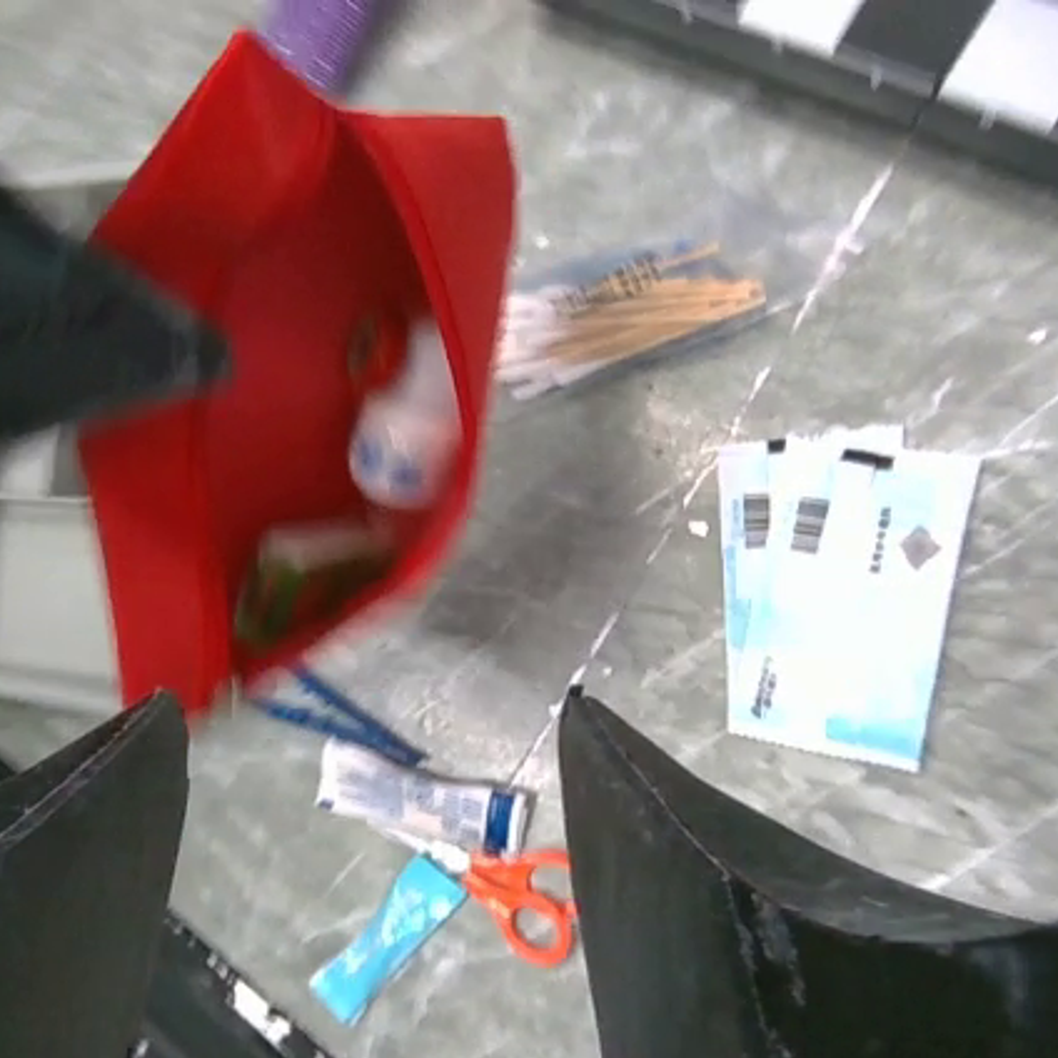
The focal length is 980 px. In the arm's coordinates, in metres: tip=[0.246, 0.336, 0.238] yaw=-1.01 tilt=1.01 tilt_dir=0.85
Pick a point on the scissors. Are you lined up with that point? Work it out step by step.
Scissors: pixel (500, 884)
Where the gripper would land if it went straight down: (655, 686)
Gap right in the image: about -0.058 m
Gap up in the image: about -0.076 m
Image right, in the arm's axes = (cos(yaw), sin(yaw)) = (cos(-1.01), sin(-1.01)) = (0.532, -0.847)
Image up, in the arm's axes = (-sin(yaw), cos(yaw)) = (0.847, 0.532)
Move = gap right * image right + gap up * image up = -0.058 * (0.532, -0.847) + (-0.076) * (0.847, 0.532) = (-0.095, 0.009) m
Goal = tip + move = (0.246, 0.336) + (-0.095, 0.009) = (0.151, 0.345) m
Distance to move = sqrt((-0.095)^2 + 0.009^2) = 0.095 m
Lined up (within 0.02 m)? 0.095 >= 0.02, so no
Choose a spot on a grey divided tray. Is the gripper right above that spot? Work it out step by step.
Grey divided tray: pixel (13, 612)
Where the gripper would land if it went straight down: (655, 686)
Gap right in the image: about -0.303 m
Gap up in the image: about 0.031 m
Image right, in the arm's axes = (cos(yaw), sin(yaw)) = (cos(-1.01), sin(-1.01)) = (0.532, -0.847)
Image up, in the arm's axes = (-sin(yaw), cos(yaw)) = (0.847, 0.532)
Move = gap right * image right + gap up * image up = -0.303 * (0.532, -0.847) + 0.031 * (0.847, 0.532) = (-0.135, 0.273) m
Goal = tip + move = (0.246, 0.336) + (-0.135, 0.273) = (0.111, 0.609) m
Distance to move = sqrt((-0.135)^2 + 0.273^2) = 0.305 m
Lined up (within 0.02 m)? 0.305 >= 0.02, so no
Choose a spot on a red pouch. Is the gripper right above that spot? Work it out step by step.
Red pouch: pixel (300, 218)
Where the gripper would land if it went straight down: (655, 686)
Gap right in the image: about -0.048 m
Gap up in the image: about 0.110 m
Image right, in the arm's axes = (cos(yaw), sin(yaw)) = (cos(-1.01), sin(-1.01)) = (0.532, -0.847)
Image up, in the arm's axes = (-sin(yaw), cos(yaw)) = (0.847, 0.532)
Move = gap right * image right + gap up * image up = -0.048 * (0.532, -0.847) + 0.110 * (0.847, 0.532) = (0.068, 0.099) m
Goal = tip + move = (0.246, 0.336) + (0.068, 0.099) = (0.314, 0.435) m
Distance to move = sqrt(0.068^2 + 0.099^2) = 0.120 m
Lined up (within 0.02 m)? 0.120 >= 0.02, so no
